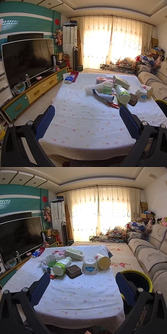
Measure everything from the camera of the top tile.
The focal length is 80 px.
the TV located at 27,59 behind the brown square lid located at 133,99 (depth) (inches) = 37
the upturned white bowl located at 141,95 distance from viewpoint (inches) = 13
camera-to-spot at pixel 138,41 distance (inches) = 82
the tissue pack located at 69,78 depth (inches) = 22
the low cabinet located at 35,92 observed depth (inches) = 52
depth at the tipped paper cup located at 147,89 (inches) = 14
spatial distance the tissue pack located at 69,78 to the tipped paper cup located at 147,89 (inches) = 20
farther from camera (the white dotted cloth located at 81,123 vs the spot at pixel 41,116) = white dotted cloth located at 81,123
